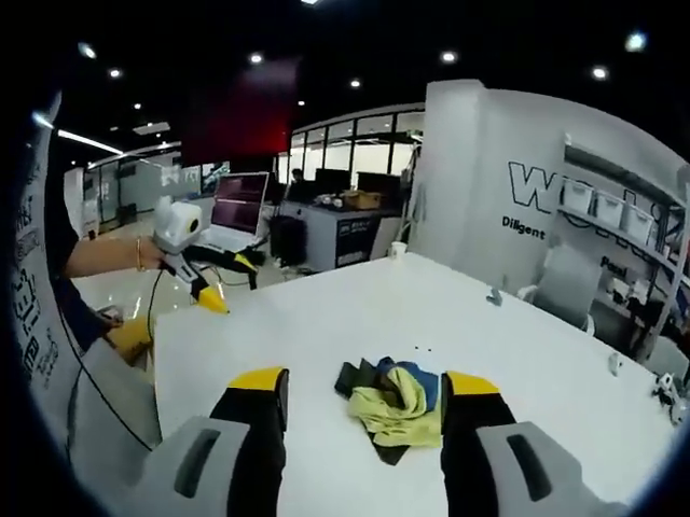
[request] Distance from the garment seen at x=394, y=405 to the laptop seen at x=239, y=205?
[reply] About 83.0 centimetres
[request] closer one? the garment seen at x=394, y=405 / the laptop seen at x=239, y=205
[reply] The garment
[request] Depth estimate for the table seen at x=323, y=312, please.
[reply] About 63.8 centimetres
[request] How far away does pixel x=353, y=210 sit from the point where this was shot?
[reply] About 242.8 centimetres
[request] Estimate, in the real 3D scene, the distance from pixel x=487, y=177 to the table seen at x=323, y=312.
[reply] About 258.4 centimetres
[request] So how far away from us is pixel x=390, y=319 in this picture?
[reply] About 63.5 centimetres
